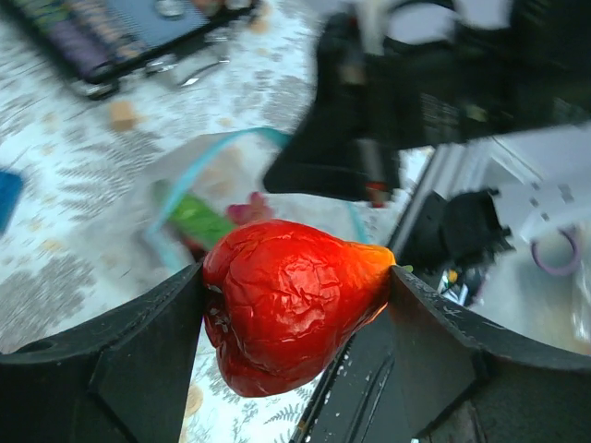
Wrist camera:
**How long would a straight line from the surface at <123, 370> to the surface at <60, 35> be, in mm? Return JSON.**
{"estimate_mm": 497}

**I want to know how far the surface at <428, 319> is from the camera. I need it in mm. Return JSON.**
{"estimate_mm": 97}

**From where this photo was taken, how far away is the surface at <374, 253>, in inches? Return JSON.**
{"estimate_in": 5.6}

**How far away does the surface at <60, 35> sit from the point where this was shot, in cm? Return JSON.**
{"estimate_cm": 44.8}

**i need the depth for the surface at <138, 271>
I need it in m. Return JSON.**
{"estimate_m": 0.428}

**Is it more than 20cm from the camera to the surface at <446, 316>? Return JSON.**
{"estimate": false}

